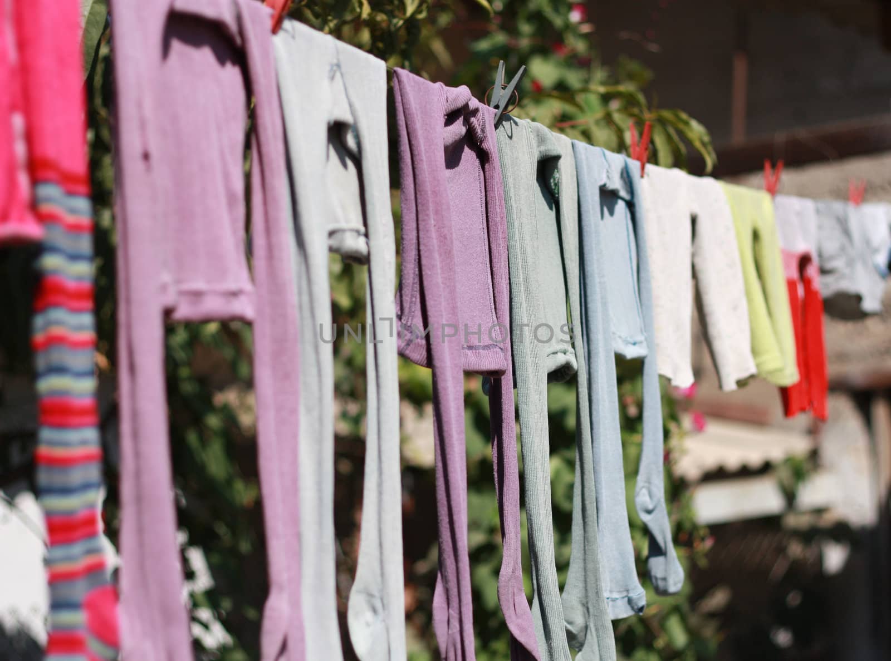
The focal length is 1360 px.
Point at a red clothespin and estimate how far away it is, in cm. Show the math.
Position in the image: (641, 145)
Edges: (641, 176), (644, 122)
Apparent size = √((644 - 641)² + (176 - 122)²) = 54 px
Physical size ≈ 6.2 cm
Depth = focal length · physical size / apparent size = 1360 · 6.2 / 54 = 156.1 cm
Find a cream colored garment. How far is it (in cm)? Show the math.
Position in the image: (714, 266)
Edges: (675, 168), (724, 389)
Apparent size = √((724 - 675)² + (389 - 168)²) = 226 px
Physical size ≈ 26.8 cm
Depth = focal length · physical size / apparent size = 1360 · 26.8 / 226 = 161.3 cm
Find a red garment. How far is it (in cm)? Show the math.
Position in the image: (806, 336)
Edges: (801, 252), (815, 416)
Apparent size = √((815 - 801)² + (416 - 252)²) = 165 px
Physical size ≈ 22.0 cm
Depth = focal length · physical size / apparent size = 1360 · 22.0 / 165 = 181.3 cm
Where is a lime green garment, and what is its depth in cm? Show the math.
Position in the image: (764, 285)
Edges: (746, 189), (782, 385)
Apparent size = √((782 - 746)² + (385 - 189)²) = 199 px
Physical size ≈ 24.9 cm
Depth = focal length · physical size / apparent size = 1360 · 24.9 / 199 = 170.2 cm
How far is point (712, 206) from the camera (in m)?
1.619
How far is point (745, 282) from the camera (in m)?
1.668
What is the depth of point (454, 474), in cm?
124.4
